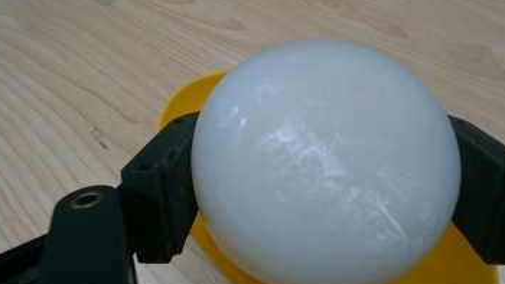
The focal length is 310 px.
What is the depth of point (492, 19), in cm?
21.5
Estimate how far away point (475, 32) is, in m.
0.21
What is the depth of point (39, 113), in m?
0.19
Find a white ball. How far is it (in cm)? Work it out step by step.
Pixel: (326, 156)
Edge pixels: (192, 165), (459, 165)
Apparent span = 459 - 192 = 267 px
True span ≈ 6.2 cm
Depth = focal length * true span / apparent span = 310 * 6.2 / 267 = 7.2 cm
